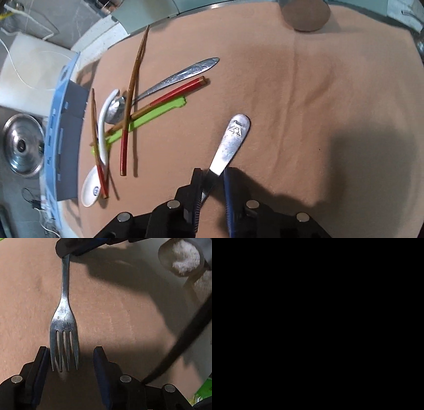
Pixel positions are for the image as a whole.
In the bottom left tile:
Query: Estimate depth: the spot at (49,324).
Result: It's 12.7 centimeters away.
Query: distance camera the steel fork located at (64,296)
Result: The depth is 13.8 centimeters.
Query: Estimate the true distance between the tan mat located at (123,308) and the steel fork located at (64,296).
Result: They're about 6.2 centimeters apart.
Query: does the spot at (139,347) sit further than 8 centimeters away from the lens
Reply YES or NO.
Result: YES
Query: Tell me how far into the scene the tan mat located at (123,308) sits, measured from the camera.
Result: Looks like 15.9 centimeters.
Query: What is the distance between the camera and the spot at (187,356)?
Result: The depth is 17.7 centimeters.
